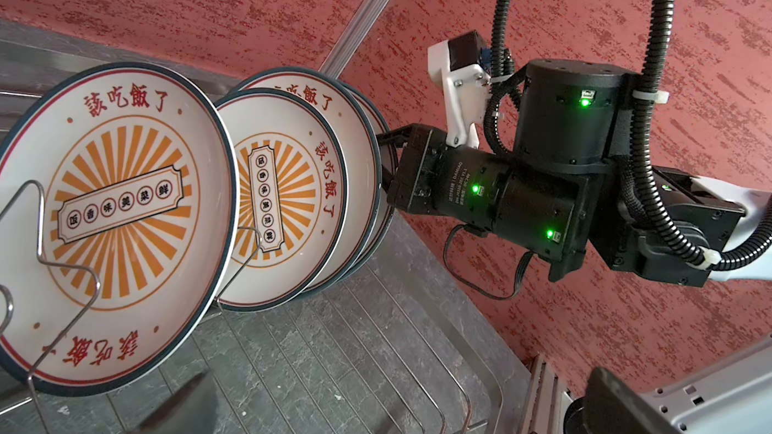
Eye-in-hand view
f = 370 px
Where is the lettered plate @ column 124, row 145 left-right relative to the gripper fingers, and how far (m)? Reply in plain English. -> The sideways correction needed to align the end effector with the lettered plate @ column 124, row 145 is 0.174 metres to the left.
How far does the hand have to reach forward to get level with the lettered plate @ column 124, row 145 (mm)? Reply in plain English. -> In the pointing direction, the distance still to close between the jaws and the lettered plate @ column 124, row 145 is 162 millimetres.
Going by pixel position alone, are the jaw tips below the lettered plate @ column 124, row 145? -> Yes.
